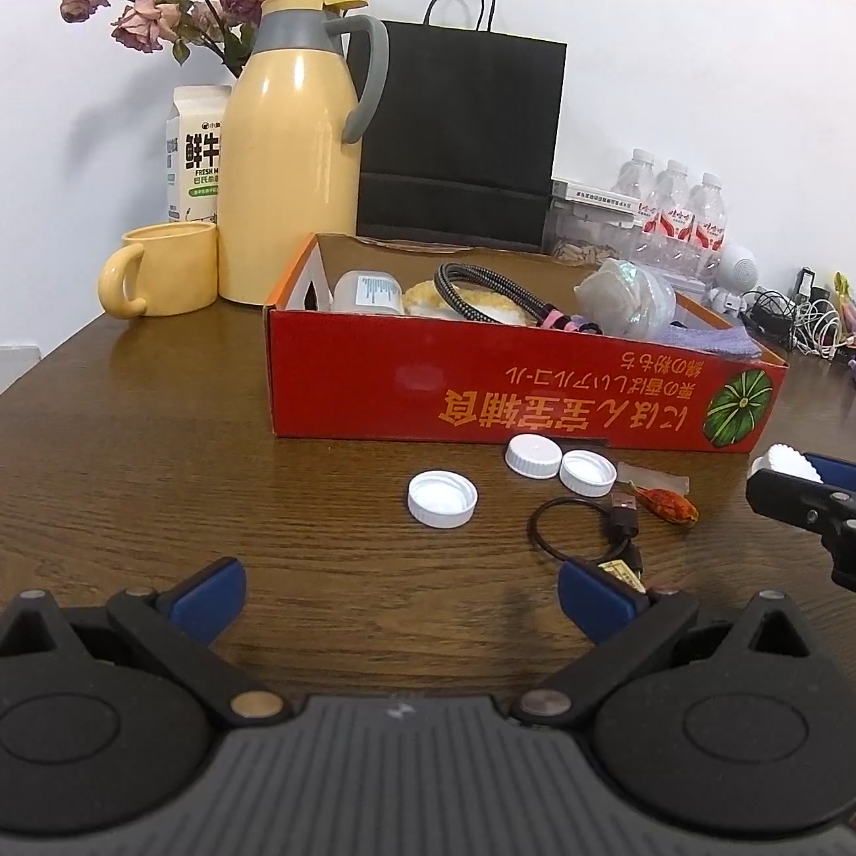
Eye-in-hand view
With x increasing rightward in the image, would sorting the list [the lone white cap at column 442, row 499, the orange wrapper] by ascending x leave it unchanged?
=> yes
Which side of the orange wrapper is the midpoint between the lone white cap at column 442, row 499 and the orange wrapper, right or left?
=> left
